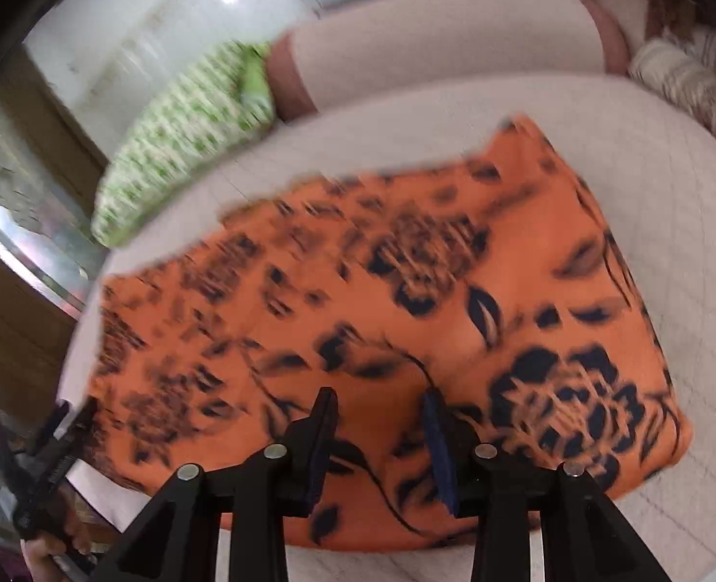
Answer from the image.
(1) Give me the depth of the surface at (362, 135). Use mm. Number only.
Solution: 365
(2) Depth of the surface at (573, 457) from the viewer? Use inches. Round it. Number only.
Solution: 3
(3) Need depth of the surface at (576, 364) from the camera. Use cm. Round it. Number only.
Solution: 9
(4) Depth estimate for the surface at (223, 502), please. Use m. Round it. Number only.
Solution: 0.06
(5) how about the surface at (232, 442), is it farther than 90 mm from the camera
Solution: Yes
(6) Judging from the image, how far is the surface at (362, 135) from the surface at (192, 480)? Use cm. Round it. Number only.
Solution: 40
